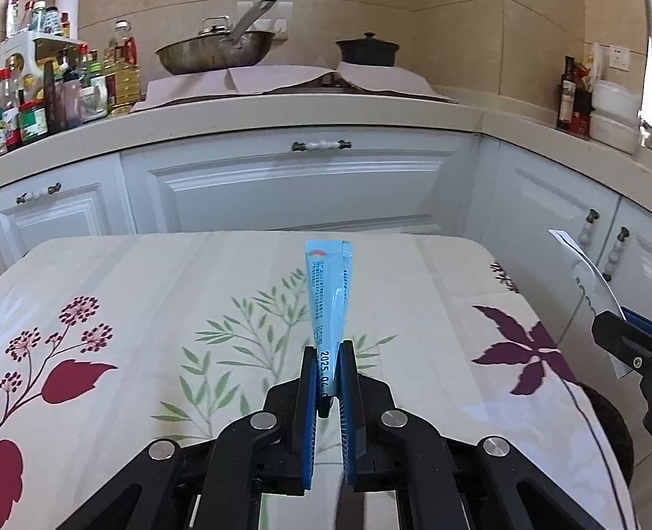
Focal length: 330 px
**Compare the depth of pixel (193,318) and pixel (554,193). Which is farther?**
pixel (554,193)

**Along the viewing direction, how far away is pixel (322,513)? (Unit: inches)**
5.9

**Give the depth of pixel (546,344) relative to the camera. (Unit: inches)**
10.4

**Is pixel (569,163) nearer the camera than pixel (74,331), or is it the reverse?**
pixel (74,331)

